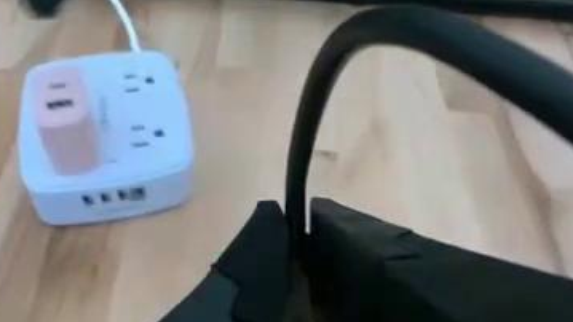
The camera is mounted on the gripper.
Is the plug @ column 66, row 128 closer to the image's right edge than to its left edge?
no

If this photo were flipped upside down, would the plug appear above the white USB charger block @ column 101, row 180?
no

Printing this photo line by line beginning at the top, would the plug start printing earlier than the white USB charger block @ column 101, row 180?
yes

In photo terms, if a rope tied to the white USB charger block @ column 101, row 180 is pulled leftwards, does the white USB charger block @ column 101, row 180 move away from the centre or toward the centre?
away from the centre

To centre the plug in the next shot, should the wrist yaw right or left?
left

